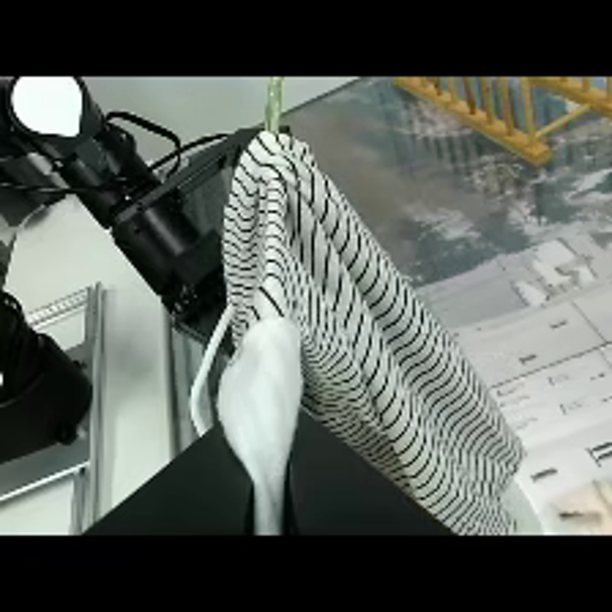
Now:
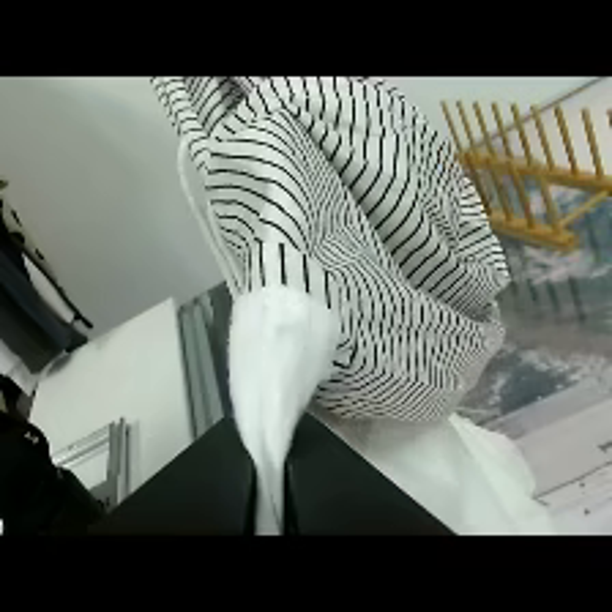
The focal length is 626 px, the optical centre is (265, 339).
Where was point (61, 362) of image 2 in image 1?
[39, 215]
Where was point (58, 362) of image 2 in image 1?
[36, 215]
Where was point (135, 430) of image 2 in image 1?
[111, 295]
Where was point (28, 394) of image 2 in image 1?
[7, 245]
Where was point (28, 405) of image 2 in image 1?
[7, 258]
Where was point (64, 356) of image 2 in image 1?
[42, 209]
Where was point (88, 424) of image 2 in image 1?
[66, 284]
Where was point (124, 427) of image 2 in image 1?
[100, 293]
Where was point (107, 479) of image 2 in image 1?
[85, 341]
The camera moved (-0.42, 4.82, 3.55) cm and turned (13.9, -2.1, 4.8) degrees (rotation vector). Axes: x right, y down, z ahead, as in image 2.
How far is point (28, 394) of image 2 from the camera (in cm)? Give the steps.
Same point in image 1: (7, 245)
Lens distortion: small
Without the rotation = (7, 245) rotated by (-13.9, 2.1, -4.8) degrees = (34, 418)
Disparity in y = 418 - 394 = 24 px
Pixels from centre = 418 - 339 = 79 px
Depth = (focal length * move down - pixels from centre * move ahead) / disparity = (626 * 4.82 - 79 * 3.55) / 24 = (3017.32 - 280.45) / 24 = 2736.87 / 24 = 114.0 cm
